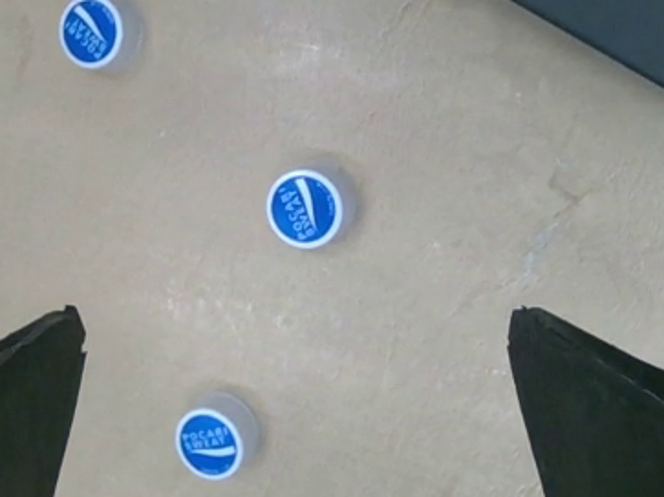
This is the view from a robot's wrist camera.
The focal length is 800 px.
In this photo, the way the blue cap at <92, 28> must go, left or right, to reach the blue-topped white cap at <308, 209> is right.
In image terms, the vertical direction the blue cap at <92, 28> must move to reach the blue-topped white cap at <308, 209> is down.
